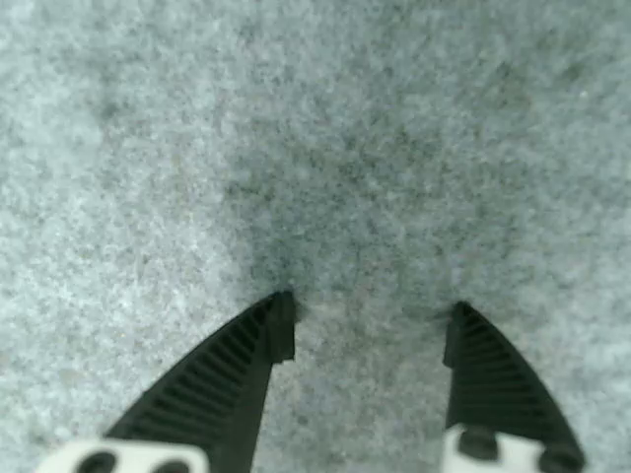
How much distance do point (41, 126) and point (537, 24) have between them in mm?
101

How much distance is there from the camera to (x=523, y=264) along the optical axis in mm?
108

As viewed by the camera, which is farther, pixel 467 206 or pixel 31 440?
pixel 31 440

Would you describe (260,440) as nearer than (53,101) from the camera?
No

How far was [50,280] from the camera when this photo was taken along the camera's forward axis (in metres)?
0.108

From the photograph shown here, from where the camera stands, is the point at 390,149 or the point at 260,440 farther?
the point at 260,440

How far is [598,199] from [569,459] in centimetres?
5.9

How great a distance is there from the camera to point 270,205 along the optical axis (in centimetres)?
10.0

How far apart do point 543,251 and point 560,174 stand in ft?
0.062

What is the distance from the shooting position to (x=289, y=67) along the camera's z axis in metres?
0.088

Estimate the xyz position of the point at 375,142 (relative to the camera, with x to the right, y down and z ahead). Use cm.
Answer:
(1.3, -2.0, 9.5)

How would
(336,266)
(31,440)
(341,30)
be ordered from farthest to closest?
(31,440) > (336,266) > (341,30)

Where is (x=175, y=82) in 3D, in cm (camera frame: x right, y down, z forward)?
(-2.7, -3.1, 8.9)

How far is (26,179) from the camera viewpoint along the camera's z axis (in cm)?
9.7

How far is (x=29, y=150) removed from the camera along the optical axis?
9.5 centimetres

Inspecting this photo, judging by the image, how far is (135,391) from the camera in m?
0.122

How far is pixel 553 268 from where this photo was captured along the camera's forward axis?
108 mm

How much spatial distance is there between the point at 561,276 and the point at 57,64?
121mm

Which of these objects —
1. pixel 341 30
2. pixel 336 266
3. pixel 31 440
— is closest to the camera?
pixel 341 30

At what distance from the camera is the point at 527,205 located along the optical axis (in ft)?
0.332

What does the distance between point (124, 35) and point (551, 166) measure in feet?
0.301

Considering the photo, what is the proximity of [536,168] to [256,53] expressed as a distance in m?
0.064

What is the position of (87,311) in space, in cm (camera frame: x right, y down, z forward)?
(-5.6, 1.8, 11.1)
